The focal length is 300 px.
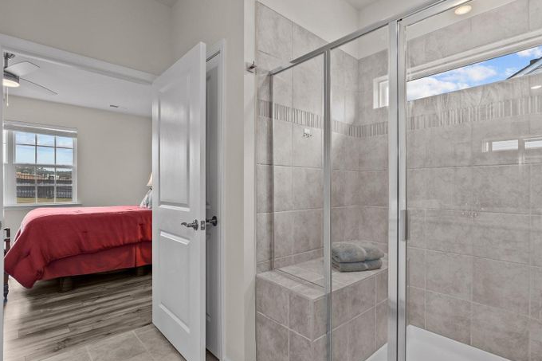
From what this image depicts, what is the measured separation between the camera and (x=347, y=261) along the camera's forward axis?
1.62 m

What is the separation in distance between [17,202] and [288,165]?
5.65 metres

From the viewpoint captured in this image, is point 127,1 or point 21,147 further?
point 21,147

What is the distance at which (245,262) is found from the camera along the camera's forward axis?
183 cm

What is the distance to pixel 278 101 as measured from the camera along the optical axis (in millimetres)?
1937

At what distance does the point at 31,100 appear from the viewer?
5.49 metres

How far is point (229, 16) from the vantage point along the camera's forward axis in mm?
1984

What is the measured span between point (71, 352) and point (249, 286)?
1407 mm

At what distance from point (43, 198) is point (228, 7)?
540cm

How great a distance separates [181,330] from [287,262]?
873 mm

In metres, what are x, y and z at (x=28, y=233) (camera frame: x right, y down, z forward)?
(-2.47, 0.55, 3.43)

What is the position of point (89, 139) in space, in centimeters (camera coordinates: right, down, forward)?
(-327, -74, 598)

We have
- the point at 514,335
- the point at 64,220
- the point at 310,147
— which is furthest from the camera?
the point at 64,220

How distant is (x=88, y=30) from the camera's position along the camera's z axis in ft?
7.77

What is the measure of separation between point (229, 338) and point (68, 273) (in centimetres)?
252

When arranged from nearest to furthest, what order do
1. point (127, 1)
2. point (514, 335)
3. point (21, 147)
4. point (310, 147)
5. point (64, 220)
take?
point (514, 335) < point (310, 147) < point (127, 1) < point (64, 220) < point (21, 147)

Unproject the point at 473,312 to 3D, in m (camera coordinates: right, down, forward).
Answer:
(0.96, 0.63, 1.35)

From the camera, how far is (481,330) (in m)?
1.33

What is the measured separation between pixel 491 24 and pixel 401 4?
1.32 m

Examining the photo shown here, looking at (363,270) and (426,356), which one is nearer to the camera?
(426,356)

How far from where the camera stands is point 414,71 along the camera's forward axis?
1.32 meters

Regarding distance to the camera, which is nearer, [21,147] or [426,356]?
[426,356]

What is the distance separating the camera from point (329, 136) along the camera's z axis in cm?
169
